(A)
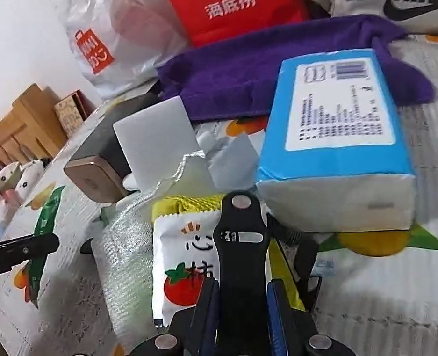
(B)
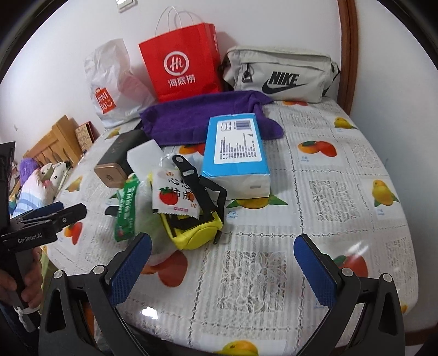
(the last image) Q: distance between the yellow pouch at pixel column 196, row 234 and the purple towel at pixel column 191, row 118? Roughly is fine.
approx. 0.36 m
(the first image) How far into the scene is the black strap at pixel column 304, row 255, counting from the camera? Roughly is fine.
approx. 0.15 m
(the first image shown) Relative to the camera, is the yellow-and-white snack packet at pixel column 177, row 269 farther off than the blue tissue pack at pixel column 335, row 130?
no
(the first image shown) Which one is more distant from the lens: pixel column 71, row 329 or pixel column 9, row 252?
pixel column 71, row 329
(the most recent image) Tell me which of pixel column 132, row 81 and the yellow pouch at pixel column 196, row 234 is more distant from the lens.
pixel column 132, row 81
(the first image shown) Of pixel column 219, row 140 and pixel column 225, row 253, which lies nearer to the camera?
pixel column 225, row 253
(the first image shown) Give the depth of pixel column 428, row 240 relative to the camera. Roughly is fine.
approx. 0.14 m
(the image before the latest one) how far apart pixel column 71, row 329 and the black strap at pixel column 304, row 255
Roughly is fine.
approx. 0.21 m
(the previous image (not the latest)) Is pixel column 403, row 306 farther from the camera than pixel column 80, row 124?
no
